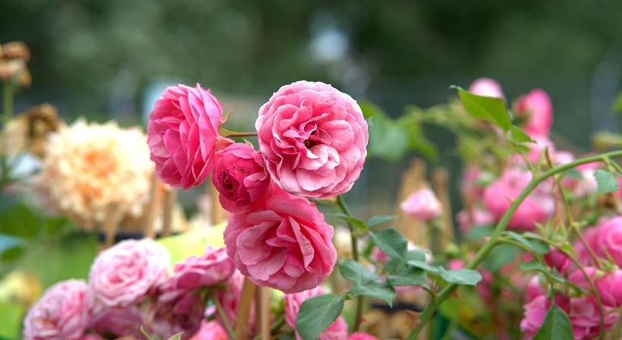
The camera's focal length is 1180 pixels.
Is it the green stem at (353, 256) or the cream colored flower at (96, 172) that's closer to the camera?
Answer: the green stem
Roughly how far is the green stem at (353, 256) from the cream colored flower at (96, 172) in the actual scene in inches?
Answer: approx. 15.0 inches
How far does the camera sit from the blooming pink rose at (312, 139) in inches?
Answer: approx. 25.3 inches
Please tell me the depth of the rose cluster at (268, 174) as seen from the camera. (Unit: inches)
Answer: approx. 25.7 inches
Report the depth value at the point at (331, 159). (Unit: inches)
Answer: approx. 25.1 inches
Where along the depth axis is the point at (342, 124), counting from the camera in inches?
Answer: approx. 25.3 inches
